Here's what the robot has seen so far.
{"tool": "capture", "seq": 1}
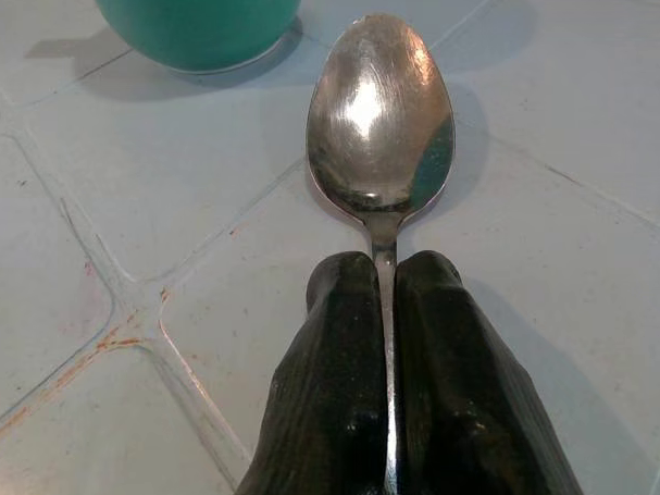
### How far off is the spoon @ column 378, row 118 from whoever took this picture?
11.8 centimeters

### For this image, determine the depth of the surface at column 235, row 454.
9.0 centimeters

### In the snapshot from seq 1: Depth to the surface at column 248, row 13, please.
14.4 centimeters

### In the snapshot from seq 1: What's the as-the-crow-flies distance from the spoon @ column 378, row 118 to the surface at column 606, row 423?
8.8 centimeters

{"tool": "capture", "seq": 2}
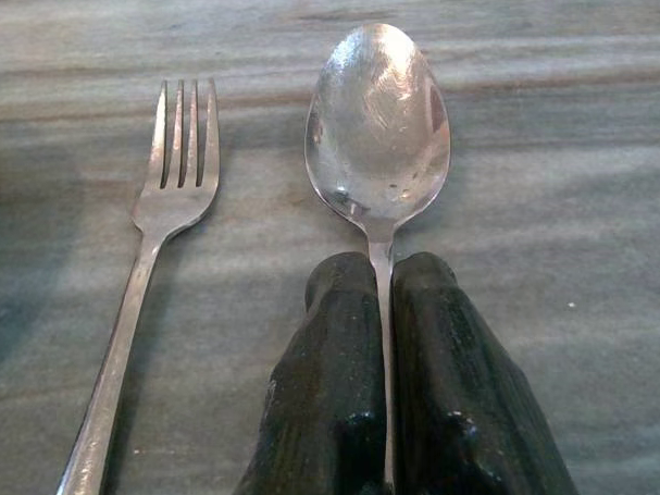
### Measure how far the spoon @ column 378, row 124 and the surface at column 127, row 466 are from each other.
10.2 centimeters

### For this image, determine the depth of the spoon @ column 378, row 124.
12.4 centimeters

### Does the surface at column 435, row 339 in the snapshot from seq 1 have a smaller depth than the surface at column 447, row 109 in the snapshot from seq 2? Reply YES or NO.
YES

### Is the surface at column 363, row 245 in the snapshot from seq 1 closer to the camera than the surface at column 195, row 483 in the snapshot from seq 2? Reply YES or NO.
NO

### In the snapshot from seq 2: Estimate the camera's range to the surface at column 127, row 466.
8.6 centimeters

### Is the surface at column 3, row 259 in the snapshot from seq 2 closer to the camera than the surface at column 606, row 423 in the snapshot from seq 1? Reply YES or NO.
NO

